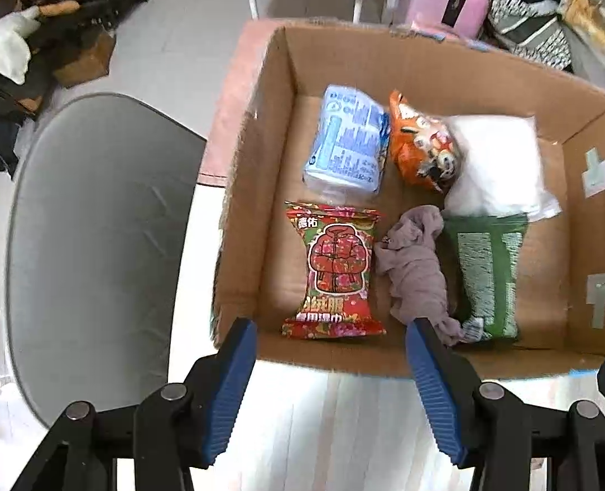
Relative to the camera, the spot at <119, 29> sits at a depth of 128.9 centimeters.
Along the camera's viewing axis, the spot at <330, 242> is 27.4 centimeters out.
The estimated depth of the spot at <201, 122> from the camera is 114.7 centimeters.
The z-distance from the camera to the spot at <343, 258> is 27.1 centimeters.
